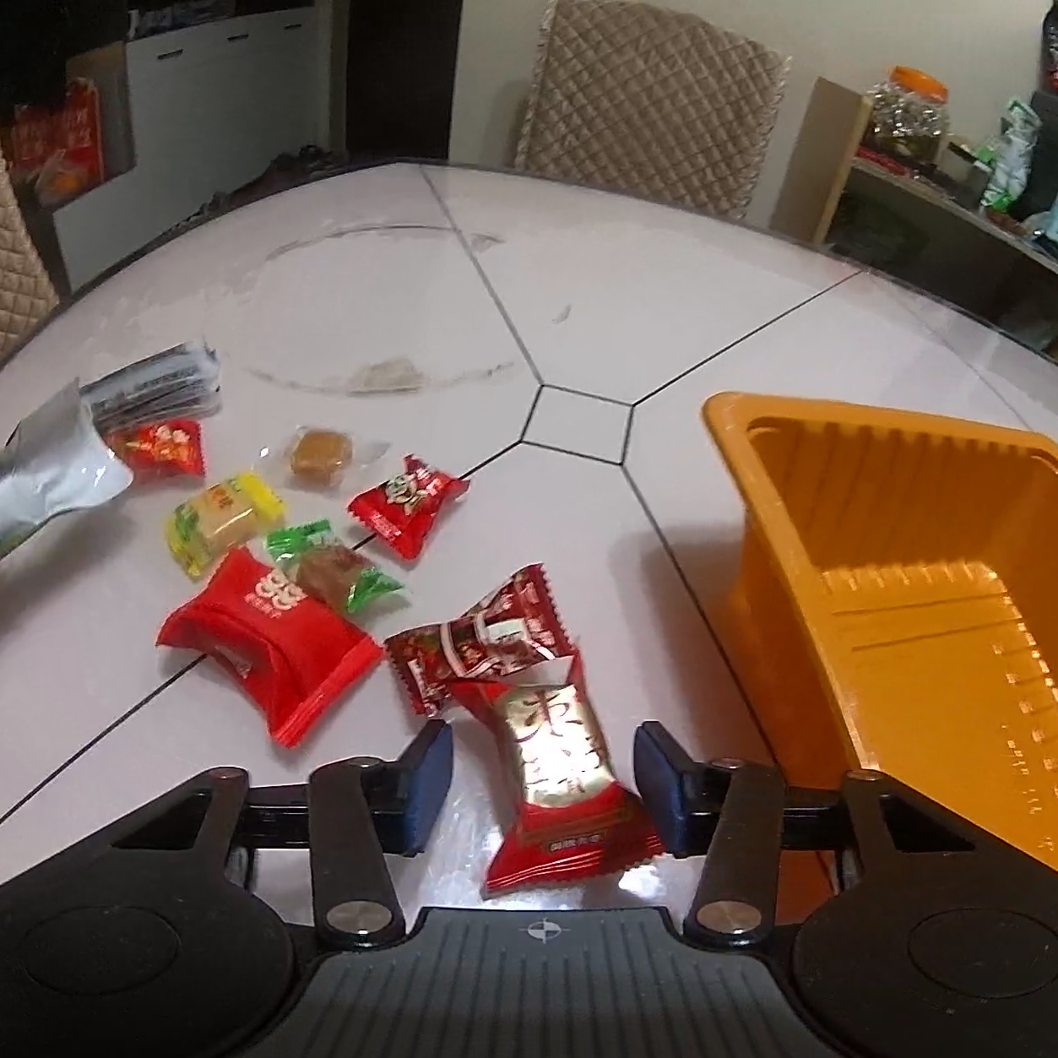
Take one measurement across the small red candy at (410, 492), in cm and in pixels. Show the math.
Real size: about 3.0 cm
Edge pixels: (379, 535), (429, 467)
Size in the image = sqrt((429 - 379)^2 + (535 - 467)^2) = 84 px
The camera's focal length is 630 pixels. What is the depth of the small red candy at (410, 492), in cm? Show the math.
Depth = focal length * real size / size in the image = 630 * 3.0 / 84 = 22.5 cm
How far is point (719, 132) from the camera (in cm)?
85.7
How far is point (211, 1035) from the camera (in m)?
0.04
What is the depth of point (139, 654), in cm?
18.6
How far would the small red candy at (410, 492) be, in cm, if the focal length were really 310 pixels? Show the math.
Depth = focal length * real size / size in the image = 310 * 3.0 / 84 = 11.1 cm
